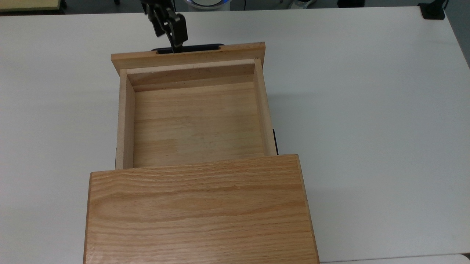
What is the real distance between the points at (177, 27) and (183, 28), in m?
0.01
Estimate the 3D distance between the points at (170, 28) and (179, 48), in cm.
5.2
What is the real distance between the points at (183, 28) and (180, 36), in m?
0.02
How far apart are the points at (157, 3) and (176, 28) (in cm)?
5.1
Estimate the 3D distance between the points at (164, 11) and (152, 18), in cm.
8.8
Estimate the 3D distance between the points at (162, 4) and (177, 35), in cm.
5.9
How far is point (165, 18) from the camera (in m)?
0.61
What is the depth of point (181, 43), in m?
0.66
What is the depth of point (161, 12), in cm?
60.0
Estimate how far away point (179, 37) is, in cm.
62.7
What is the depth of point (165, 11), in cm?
58.8
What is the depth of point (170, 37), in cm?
63.5
